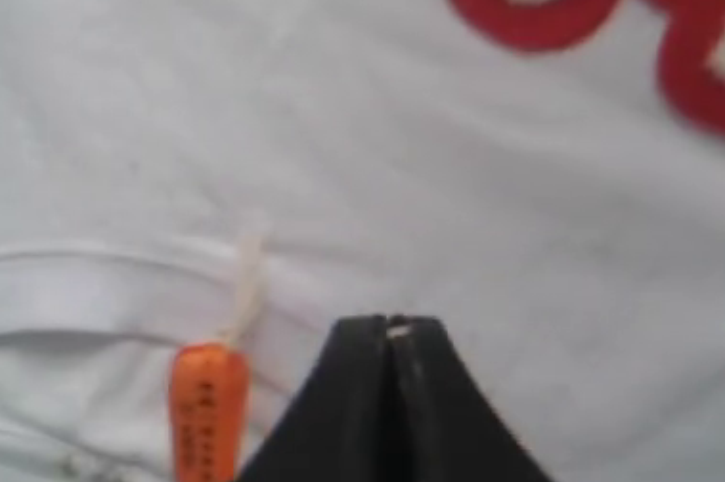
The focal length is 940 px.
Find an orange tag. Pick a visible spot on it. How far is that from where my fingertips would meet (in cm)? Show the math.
Where the fingertips would meet: at (395, 386), depth: about 12.0 cm
Orange tag: at (209, 387), depth: about 19.3 cm
Ahead = object depth - fingertip depth = 19.3 - 12.0 = 7.3 cm
Right of the fingertips: about -3.7 cm
Down from the fingertips: about 2.0 cm
Distance = sqrt(ahead^2 + right^2 + down^2) = sqrt(7.3^2 + (-3.7)^2 + 2.0^2) = 8.4 cm
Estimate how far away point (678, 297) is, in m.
0.194
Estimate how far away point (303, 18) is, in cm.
20.9
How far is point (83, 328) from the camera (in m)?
0.221
